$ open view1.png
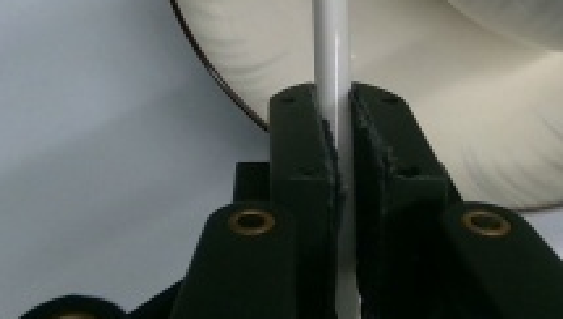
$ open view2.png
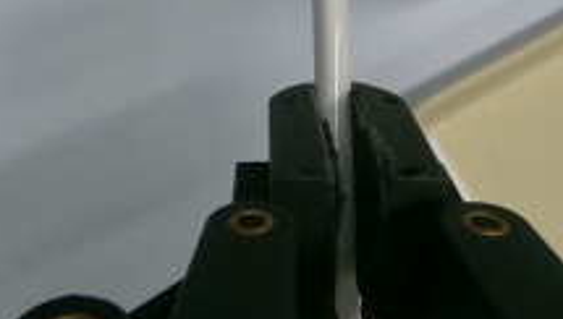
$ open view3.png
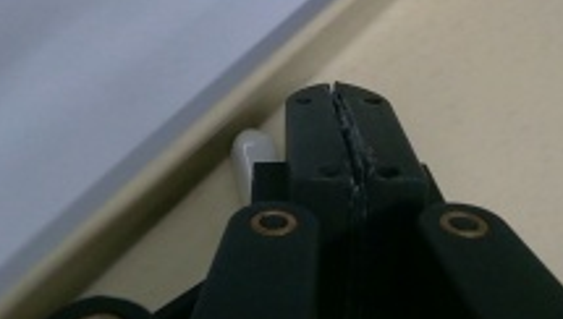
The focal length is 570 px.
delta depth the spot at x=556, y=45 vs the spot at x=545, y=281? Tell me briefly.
Close to 7.7 cm.
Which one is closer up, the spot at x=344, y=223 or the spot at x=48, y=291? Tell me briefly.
The spot at x=344, y=223.
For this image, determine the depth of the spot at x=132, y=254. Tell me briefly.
Looks like 11.0 cm.
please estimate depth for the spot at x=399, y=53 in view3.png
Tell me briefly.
Somewhere near 13.1 cm.
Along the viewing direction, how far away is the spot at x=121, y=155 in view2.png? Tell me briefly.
Estimated at 17.4 cm.
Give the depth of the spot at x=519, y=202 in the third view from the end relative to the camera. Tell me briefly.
Depth: 15.3 cm.
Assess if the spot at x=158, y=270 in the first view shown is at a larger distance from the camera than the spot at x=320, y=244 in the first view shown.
Yes
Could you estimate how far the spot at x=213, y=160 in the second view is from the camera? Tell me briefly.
About 17.9 cm.
